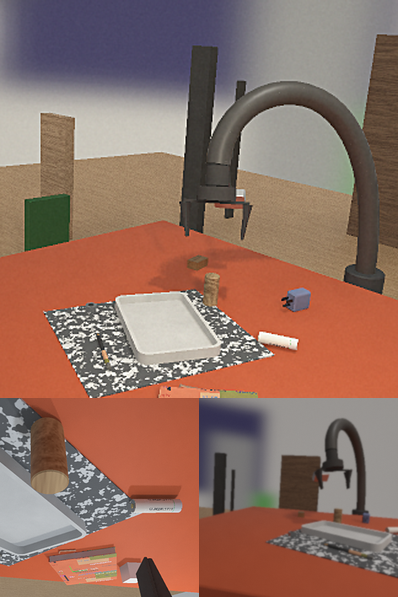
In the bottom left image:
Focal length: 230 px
Give me the side offset to the hex key, measured from the fingertips. Answer in millimetres. Roughly is fine.
right: 15 millimeters
Left or right of the gripper: the battery?
right
Approach-axis distance from fingertips to the battery, please. Answer in millimetres. Roughly is fine.
150 millimeters
Could you work out how far sideways the hand must move to line up with the book? Answer in millimetres. Roughly is fine.
right: 57 millimeters
Along the direction of approach, how far does the cylinder lie ahead of the tips? Answer in millimetres. Roughly is fine.
82 millimeters
Does the ray from the fingers go within 30 millimeters of the cylinder?
yep
The hex key: still ahead of the fingertips after they advance 400 millimeters in the direction they face?
nope
